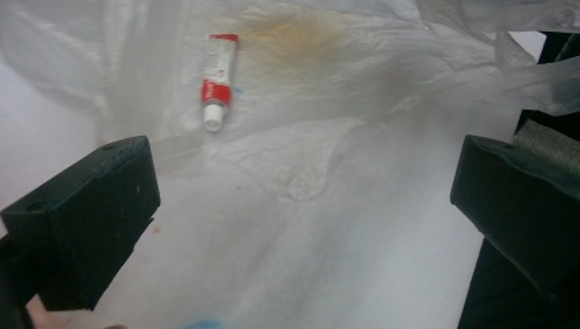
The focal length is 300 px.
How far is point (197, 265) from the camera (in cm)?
18.0
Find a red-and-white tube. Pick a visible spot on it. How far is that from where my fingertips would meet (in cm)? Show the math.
Where the fingertips would meet: pixel (303, 152), depth ≈ 10.8 cm
Red-and-white tube: pixel (222, 43), depth ≈ 29.4 cm
Forward = object depth - fingertip depth = 29.4 - 10.8 = 18.6 cm
Right of the fingertips ≈ -7.2 cm
Down from the fingertips ≈ -11.6 cm
Total distance = √(forward² + right² + down²) = √(18.6² + (-7.2)² + (-11.6)²) = 23.1 cm
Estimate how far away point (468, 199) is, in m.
0.078
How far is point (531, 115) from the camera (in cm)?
28.4
